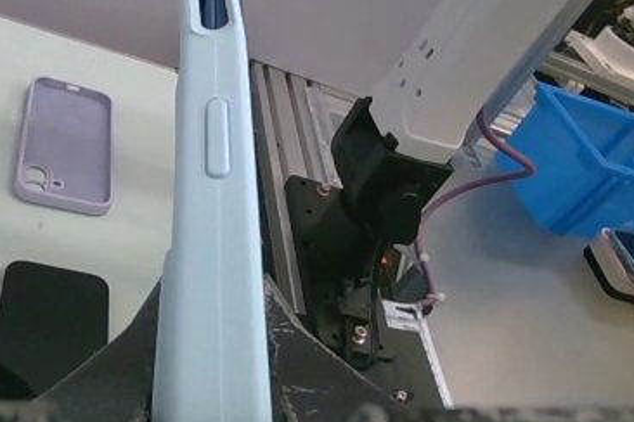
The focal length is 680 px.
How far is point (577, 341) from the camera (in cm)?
65.3
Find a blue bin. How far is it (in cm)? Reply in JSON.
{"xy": [591, 184], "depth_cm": 72.7}
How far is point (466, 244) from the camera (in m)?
0.703
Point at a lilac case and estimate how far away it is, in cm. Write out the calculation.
Location: (64, 166)
Edges: (22, 139), (109, 152)
Size in the image = sqrt((109 - 22)**2 + (152 - 139)**2) = 88 px
Real size ~ 7.2 cm
Depth = focal length * real size / size in the image = 680 * 7.2 / 88 = 55.6 cm
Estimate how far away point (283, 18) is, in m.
0.782
